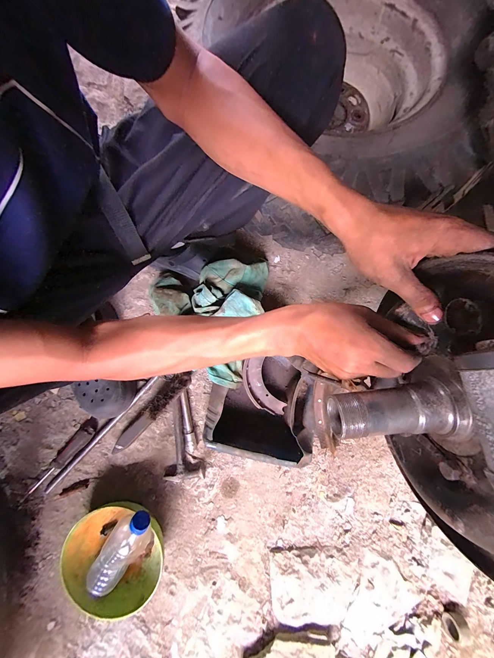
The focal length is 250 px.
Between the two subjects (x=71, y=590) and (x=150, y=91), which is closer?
(x=150, y=91)

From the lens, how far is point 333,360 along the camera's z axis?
235 mm

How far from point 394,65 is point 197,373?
912 mm

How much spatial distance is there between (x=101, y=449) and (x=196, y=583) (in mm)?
352

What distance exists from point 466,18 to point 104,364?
0.976m

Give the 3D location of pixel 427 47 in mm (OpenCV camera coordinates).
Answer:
(414, -647, 571)

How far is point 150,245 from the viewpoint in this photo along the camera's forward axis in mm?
408

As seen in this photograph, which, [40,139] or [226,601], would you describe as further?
[226,601]

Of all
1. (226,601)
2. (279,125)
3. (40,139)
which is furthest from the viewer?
(226,601)

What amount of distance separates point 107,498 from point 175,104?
0.703 metres

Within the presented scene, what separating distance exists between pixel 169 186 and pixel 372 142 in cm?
40.3

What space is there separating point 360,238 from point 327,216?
0.040 m

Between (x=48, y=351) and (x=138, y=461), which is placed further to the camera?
(x=138, y=461)

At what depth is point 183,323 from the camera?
0.930 feet

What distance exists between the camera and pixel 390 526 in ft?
1.797

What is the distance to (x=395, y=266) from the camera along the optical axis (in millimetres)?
212

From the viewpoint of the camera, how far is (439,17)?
21.84 inches

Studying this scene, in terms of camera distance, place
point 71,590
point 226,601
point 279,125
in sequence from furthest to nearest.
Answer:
point 226,601
point 71,590
point 279,125

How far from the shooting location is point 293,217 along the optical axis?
506 millimetres

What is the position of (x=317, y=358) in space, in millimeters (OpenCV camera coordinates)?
(72, 30, 254)

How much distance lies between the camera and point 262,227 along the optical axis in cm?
56.2

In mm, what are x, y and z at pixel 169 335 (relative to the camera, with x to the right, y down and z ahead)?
(-86, 7, 275)

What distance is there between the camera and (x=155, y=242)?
0.406 m
